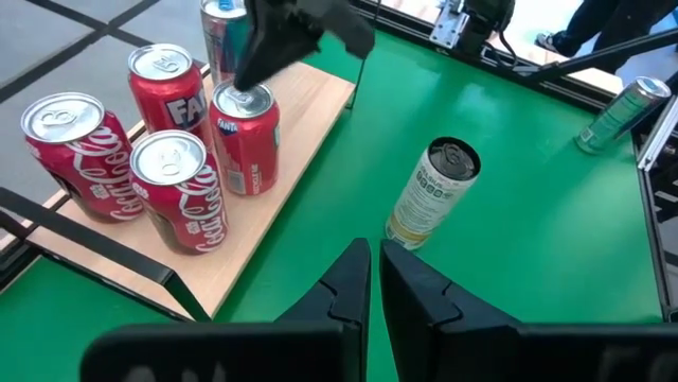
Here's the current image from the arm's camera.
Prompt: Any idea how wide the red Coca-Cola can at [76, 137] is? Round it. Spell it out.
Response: seven centimetres

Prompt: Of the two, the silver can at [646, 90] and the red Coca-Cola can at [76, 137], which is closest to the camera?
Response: the red Coca-Cola can

